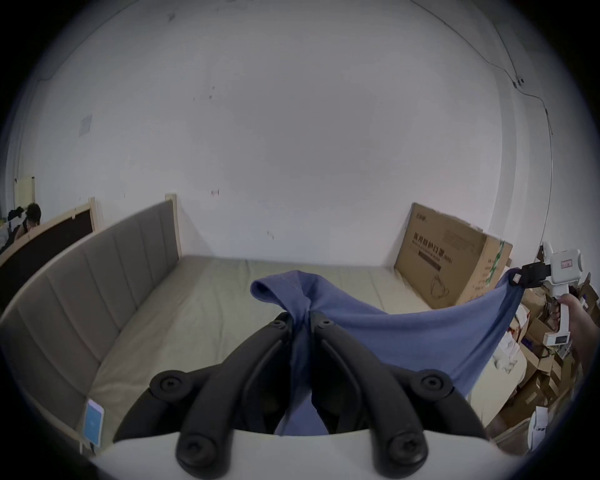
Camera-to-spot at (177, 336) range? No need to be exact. Around 47 cm.
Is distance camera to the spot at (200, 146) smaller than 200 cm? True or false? True.
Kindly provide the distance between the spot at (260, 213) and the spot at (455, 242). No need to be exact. Around 108 cm.
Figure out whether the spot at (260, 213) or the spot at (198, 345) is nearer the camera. The spot at (198, 345).
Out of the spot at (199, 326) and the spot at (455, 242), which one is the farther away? The spot at (455, 242).
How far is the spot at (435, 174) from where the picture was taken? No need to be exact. Around 99 cm.
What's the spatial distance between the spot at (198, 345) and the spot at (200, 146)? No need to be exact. Around 94 cm.
